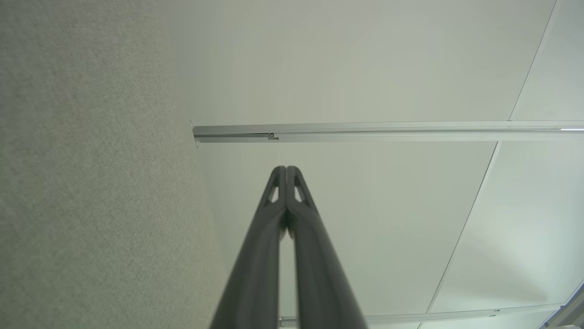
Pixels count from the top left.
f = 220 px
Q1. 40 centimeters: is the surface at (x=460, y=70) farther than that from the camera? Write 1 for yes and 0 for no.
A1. 1

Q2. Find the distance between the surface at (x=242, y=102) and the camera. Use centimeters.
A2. Around 66.3 centimeters.

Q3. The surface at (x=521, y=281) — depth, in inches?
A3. 40.5 inches.

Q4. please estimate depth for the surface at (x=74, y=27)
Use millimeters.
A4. 163 millimeters.

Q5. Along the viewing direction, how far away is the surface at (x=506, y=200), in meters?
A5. Roughly 0.819 meters.

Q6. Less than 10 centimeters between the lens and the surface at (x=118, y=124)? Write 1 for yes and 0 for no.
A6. 0

